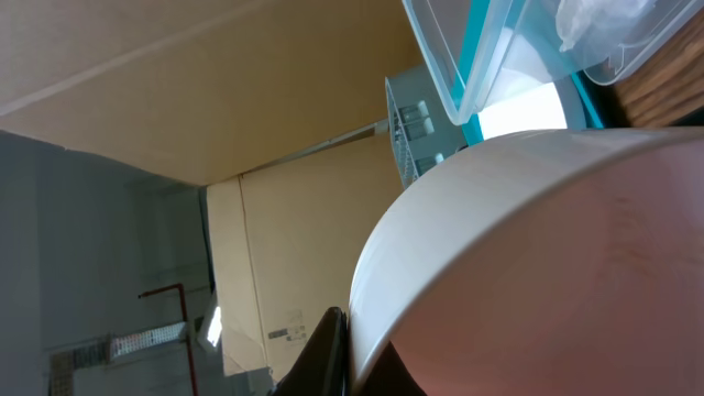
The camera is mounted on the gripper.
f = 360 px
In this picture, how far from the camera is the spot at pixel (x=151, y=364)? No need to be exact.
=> 288 centimetres
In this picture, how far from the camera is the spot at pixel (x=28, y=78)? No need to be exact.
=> 53 centimetres
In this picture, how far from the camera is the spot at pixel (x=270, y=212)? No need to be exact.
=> 118 centimetres
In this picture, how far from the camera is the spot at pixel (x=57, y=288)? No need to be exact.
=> 254 centimetres
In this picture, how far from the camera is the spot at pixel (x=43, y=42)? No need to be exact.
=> 49 centimetres
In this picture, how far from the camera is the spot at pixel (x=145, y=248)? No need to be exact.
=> 325 centimetres
